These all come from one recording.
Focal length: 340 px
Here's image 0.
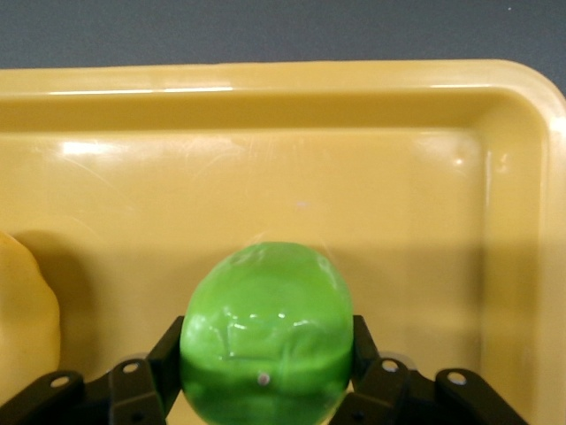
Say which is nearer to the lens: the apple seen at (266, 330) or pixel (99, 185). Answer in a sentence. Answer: Of the apple seen at (266, 330) and pixel (99, 185), the one in front from the camera's view is the apple seen at (266, 330).
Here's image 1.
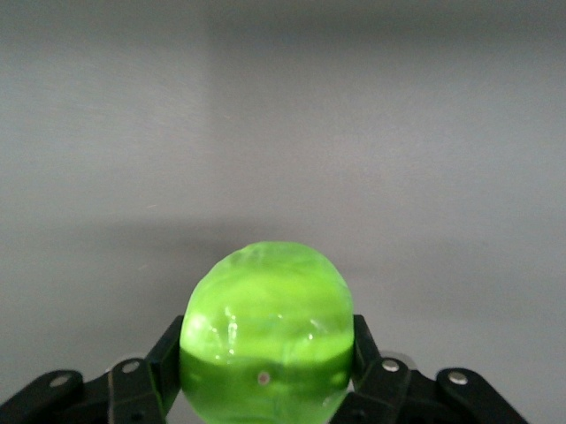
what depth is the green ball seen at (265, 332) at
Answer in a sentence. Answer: From the lens, the green ball seen at (265, 332) is about 0.113 m away.
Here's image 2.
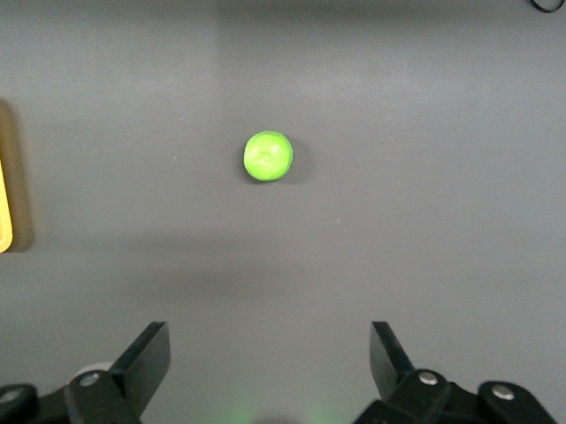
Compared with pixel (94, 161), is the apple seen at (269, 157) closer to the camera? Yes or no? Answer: Yes
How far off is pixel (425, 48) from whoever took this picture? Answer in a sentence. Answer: In camera coordinates, pixel (425, 48) has a depth of 0.517 m.
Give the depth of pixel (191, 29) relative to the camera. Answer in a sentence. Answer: Looking through the camera, pixel (191, 29) is about 0.515 m away.
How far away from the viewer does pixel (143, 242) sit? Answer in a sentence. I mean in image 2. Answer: Along the camera's viewing axis, pixel (143, 242) is 0.589 m out.
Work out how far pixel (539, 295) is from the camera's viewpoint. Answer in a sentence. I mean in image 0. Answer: The estimated depth of pixel (539, 295) from the camera is 0.154 m.
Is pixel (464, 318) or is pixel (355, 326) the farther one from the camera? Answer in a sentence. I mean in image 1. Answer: As for pixel (464, 318) and pixel (355, 326), the farther away is pixel (464, 318).
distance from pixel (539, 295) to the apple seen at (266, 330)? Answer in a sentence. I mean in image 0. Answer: The straight-line distance between pixel (539, 295) and the apple seen at (266, 330) is 0.129 m.
